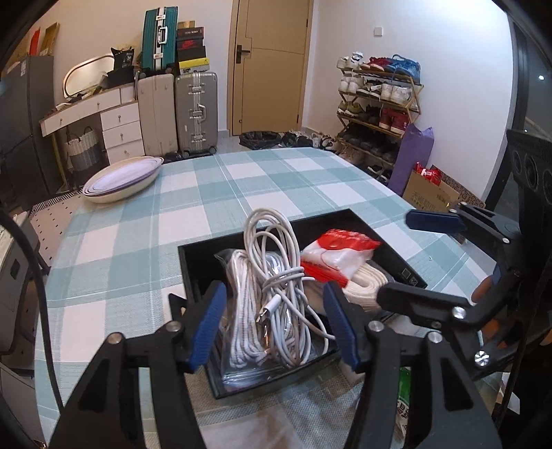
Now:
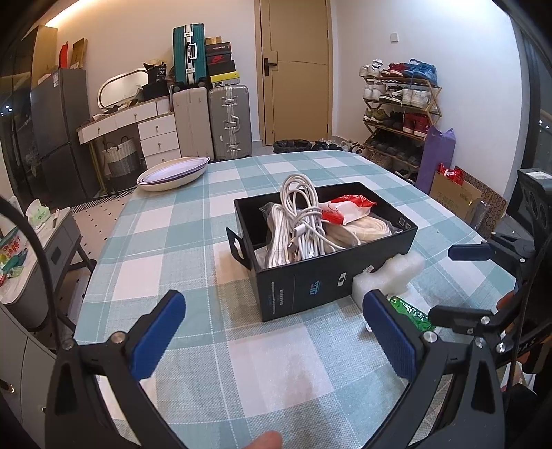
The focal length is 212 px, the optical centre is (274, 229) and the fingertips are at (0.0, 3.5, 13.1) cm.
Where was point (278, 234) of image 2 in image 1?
[242, 303]
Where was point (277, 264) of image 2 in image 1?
[243, 355]
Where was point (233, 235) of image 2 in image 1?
[179, 301]
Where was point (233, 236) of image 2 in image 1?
[179, 303]
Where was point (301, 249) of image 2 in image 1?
[275, 330]
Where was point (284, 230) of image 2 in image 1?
[249, 294]
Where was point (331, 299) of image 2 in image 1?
[311, 372]
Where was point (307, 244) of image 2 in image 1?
[283, 319]
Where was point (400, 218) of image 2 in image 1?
[405, 269]
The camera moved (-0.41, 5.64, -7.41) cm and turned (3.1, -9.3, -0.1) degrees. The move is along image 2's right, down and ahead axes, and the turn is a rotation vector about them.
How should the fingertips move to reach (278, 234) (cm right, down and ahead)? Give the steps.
Same point in image 1: (242, 303)
Lens distortion: small
Corrected for the turn = (242, 303) rotated by (-3.1, 9.3, 0.1) degrees = (276, 315)
Parallax in y = 315 - 234 = 81 px
Pixels from centre = 315 - 229 = 86 px
Depth = (focal length · move down - pixels from centre · move ahead) / parallax = (212 · 5.64 - 86 · (-7.41)) / 81 = (1195.68 - (-637.26)) / 81 = 1832.94 / 81 = 22.6 cm
Right of the camera = (x - centre x) · depth / focal length = (278 - 274) · 22.6 / 212 = 0.4 cm
Down from the camera = (y - centre y) · depth / focal length = (234 - 229) · 22.6 / 212 = 0.5 cm
Offset = (right, down, depth) - fingertips = (0.4, 0.5, 22.6) - (0.0, 3.5, 13.1) = (0.4, -3.0, 9.5) cm
Between the fingers? no
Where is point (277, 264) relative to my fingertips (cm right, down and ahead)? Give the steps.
Same point in image 1: (243, 355)
Lens distortion: too large to triangulate
Estimated depth ≈ 20.0 cm
Right of the camera = (x - centre x) · depth / focal length = (277 - 274) · 20.0 / 212 = 0.3 cm
Down from the camera = (y - centre y) · depth / focal length = (264 - 229) · 20.0 / 212 = 3.3 cm
Offset = (right, down, depth) - fingertips = (0.3, 3.3, 20.0) - (0.0, 3.5, 13.1) = (0.3, -0.2, 6.9) cm
Between the fingers? no
